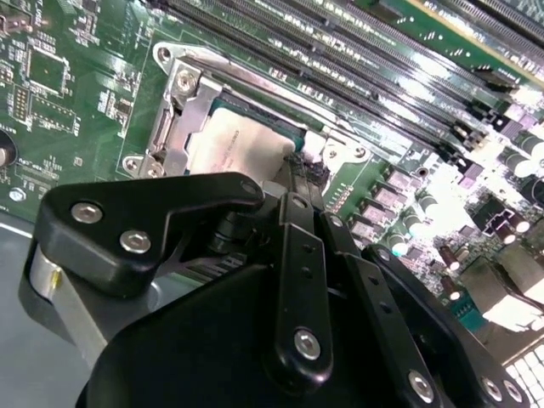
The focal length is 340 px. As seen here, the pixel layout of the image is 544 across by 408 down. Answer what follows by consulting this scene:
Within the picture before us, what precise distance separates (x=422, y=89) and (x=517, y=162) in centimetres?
5.5

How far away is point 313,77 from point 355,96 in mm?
20

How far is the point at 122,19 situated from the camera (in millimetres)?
133

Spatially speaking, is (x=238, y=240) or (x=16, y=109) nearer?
(x=238, y=240)

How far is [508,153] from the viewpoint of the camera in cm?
15.1

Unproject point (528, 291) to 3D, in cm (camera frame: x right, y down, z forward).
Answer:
(12.0, 4.2, 15.5)

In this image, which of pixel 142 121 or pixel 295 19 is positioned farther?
pixel 142 121

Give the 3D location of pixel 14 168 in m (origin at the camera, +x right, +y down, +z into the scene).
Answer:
(-0.131, -0.017, 0.171)

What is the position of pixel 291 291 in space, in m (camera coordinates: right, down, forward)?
(0.004, 0.019, 0.073)

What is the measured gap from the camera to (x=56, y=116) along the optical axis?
155mm

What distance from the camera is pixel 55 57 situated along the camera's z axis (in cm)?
14.2

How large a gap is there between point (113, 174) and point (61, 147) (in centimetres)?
2.7

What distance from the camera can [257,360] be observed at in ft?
0.21

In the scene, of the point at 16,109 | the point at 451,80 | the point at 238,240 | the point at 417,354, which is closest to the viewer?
the point at 417,354

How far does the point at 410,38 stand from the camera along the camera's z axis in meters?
0.13

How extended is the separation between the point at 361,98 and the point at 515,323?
133 mm

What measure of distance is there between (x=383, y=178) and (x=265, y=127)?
6.1 cm

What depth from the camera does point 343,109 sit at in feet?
0.47

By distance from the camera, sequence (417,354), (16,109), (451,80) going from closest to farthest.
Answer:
(417,354) → (451,80) → (16,109)

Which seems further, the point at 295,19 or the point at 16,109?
the point at 16,109

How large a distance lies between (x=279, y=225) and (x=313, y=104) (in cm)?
6.5

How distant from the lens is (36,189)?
0.18 metres

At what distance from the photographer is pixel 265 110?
142 millimetres
